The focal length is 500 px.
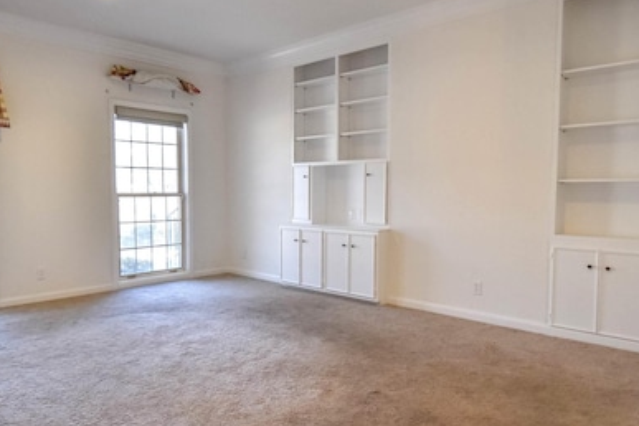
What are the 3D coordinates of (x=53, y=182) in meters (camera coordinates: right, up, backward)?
(-2.83, 0.32, -5.26)

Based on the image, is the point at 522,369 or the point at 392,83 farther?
the point at 392,83

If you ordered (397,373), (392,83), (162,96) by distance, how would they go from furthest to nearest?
1. (162,96)
2. (392,83)
3. (397,373)

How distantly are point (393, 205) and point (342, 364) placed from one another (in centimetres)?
217

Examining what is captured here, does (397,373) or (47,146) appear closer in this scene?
(397,373)

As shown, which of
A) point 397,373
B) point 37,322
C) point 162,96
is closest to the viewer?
point 397,373

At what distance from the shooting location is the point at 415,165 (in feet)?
16.4

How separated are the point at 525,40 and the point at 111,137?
4357 millimetres

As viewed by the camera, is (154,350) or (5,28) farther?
(5,28)

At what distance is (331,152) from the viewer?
233 inches

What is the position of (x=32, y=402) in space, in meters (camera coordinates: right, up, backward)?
(-1.60, -1.05, -2.70)

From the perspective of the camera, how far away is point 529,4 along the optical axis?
4219mm

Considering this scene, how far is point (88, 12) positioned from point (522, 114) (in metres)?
4.08

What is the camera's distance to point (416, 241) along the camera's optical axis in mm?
4983

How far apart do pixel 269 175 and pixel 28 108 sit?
110 inches

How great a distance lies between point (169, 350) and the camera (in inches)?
142

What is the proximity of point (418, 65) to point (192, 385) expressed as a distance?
3569mm

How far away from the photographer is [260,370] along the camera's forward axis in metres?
3.25

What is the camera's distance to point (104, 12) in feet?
15.7

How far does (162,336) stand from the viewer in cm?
397

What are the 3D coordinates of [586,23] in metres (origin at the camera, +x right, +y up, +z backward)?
(2.12, 1.50, -4.14)

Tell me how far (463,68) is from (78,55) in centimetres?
401

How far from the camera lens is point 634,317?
3.71 metres
